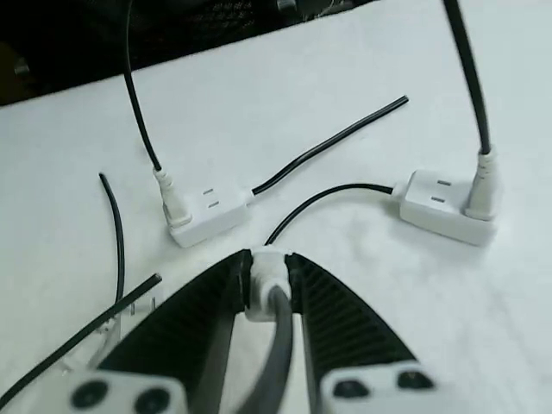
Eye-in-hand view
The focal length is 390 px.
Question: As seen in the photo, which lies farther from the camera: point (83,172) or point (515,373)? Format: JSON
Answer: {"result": "point (83,172)"}

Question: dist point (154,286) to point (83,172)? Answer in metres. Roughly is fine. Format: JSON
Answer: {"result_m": 0.13}

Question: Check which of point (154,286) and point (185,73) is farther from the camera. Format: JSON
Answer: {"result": "point (185,73)"}

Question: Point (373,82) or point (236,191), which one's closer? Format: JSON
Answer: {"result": "point (236,191)"}

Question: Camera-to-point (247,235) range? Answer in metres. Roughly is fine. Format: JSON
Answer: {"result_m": 0.24}

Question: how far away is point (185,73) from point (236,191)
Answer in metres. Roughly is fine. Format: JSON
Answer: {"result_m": 0.16}

